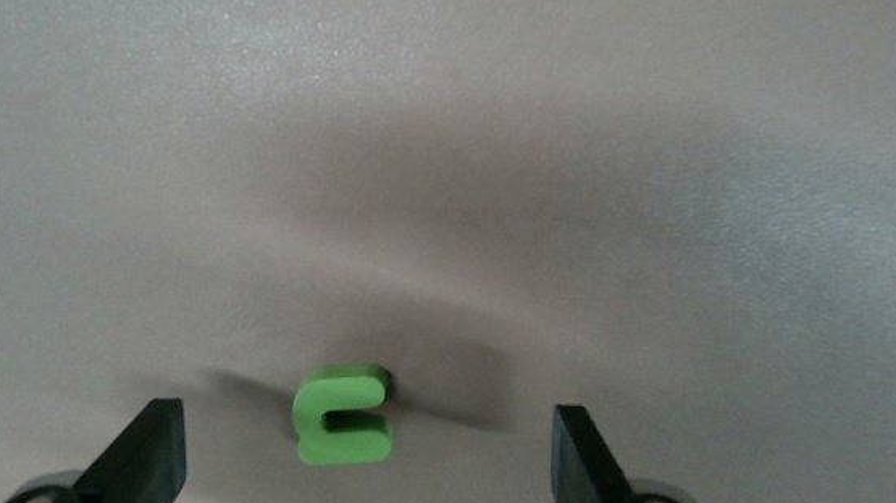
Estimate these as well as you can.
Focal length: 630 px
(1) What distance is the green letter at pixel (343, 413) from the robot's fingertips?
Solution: 0.9 cm.
